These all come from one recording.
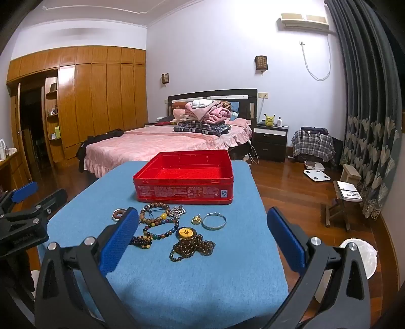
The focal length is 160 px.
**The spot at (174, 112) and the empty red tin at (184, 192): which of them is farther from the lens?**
spot at (174, 112)

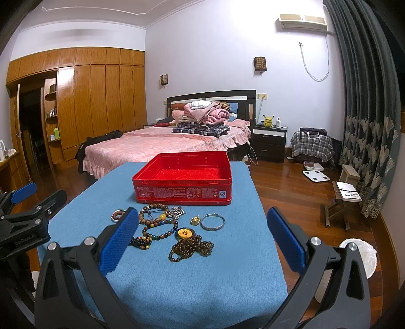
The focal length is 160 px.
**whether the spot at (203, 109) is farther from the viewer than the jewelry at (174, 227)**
Yep

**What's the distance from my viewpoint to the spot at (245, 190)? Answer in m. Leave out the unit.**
0.43

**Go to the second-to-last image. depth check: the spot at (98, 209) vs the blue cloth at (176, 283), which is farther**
spot at (98, 209)

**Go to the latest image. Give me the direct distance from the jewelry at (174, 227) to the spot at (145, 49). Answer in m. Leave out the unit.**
4.55

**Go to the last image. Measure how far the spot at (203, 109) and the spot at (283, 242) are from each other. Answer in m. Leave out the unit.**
1.58

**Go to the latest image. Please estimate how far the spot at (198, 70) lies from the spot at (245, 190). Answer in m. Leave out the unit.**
2.90

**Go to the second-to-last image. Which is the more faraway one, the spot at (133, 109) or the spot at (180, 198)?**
spot at (133, 109)

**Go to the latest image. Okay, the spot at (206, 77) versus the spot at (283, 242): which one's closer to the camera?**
spot at (283, 242)

